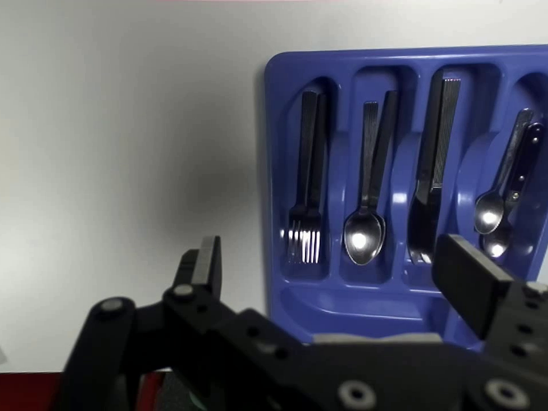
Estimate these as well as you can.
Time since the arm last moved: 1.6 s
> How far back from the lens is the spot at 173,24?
Roughly 39.5 cm from the viewpoint.
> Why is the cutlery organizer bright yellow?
It's actually blue, not yellow.
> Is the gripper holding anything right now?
It doesn't appear to be holding anything.
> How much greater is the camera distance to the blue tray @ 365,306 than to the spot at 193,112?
7.2 cm farther.
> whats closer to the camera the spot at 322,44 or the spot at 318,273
The spot at 322,44, it seems.
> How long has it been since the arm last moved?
1.6 seconds
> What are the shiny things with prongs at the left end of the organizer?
Forks
